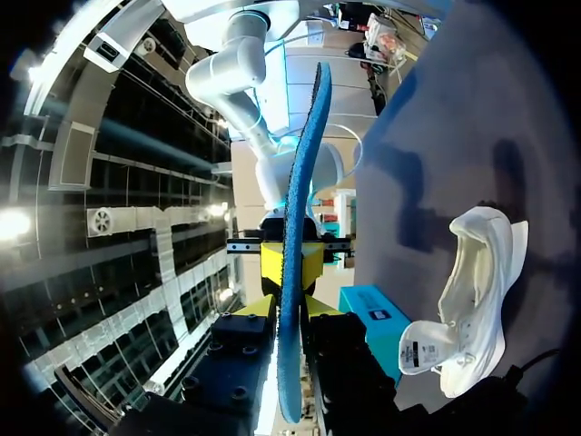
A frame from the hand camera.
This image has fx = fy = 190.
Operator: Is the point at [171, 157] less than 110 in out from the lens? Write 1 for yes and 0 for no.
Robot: 0
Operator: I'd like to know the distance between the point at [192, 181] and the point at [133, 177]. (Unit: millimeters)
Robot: ~2263 mm.
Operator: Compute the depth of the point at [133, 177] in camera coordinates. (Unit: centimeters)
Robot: ~335.2 cm.
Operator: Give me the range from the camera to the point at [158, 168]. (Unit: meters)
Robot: ~4.086 m.
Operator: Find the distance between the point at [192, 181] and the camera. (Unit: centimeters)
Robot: ~552.2 cm.
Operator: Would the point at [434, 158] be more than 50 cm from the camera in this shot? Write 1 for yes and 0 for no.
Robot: 0
